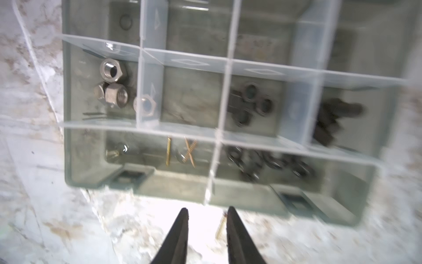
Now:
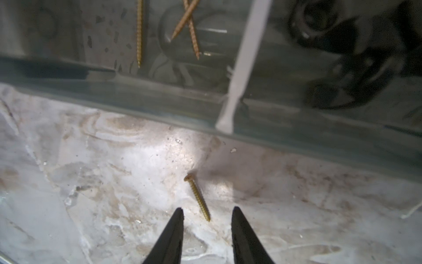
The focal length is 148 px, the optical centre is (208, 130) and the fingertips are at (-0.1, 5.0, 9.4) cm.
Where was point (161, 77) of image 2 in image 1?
[176, 170]
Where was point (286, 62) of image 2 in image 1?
[229, 164]
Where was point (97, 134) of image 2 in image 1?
[140, 198]
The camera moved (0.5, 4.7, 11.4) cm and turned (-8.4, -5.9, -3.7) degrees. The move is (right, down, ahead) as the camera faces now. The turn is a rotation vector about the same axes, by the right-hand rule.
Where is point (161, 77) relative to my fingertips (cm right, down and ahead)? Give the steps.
Match in image 1: (176, 170)
Lens distortion: small, but non-square pixels can throw off triangulation
Estimated depth ≈ 8.9 cm
Right of the camera ≈ -2.8 cm
Down from the camera ≈ -3.0 cm
Offset = (right, down, depth) − fingertips = (-2.8, -3.0, 8.9) − (-0.1, 5.0, 9.4) = (-2.7, -8.0, -0.5) cm
Between the fingers? no
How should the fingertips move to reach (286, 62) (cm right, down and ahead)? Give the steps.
Match in image 1: (229, 164)
Lens distortion: small, but non-square pixels can throw off triangulation
Estimated depth ≈ 7.6 cm
Right of the camera ≈ 4.0 cm
Down from the camera ≈ -3.3 cm
Offset = (right, down, depth) − fingertips = (4.0, -3.3, 7.6) − (-0.1, 5.0, 9.4) = (4.1, -8.3, -1.8) cm
Between the fingers? no
